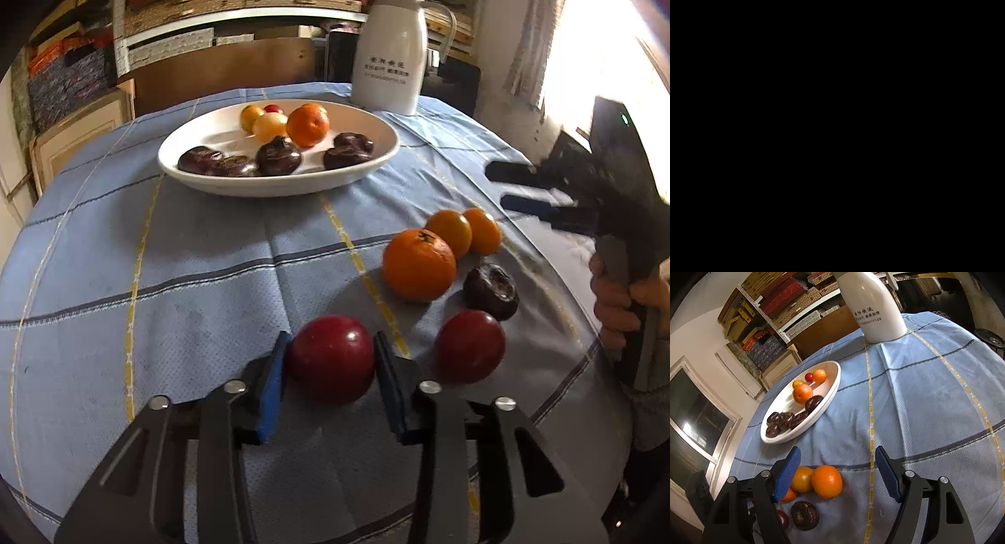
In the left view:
[INFO] camera-to-table at <201, 268> distance (centimeters): 15.8
[INFO] the round dark-red fruit at <331, 359> depth (from camera) (centimeters): 9.6
[INFO] farther one between the surface at <169, 205> and the surface at <390, 435>: surface at <169, 205>
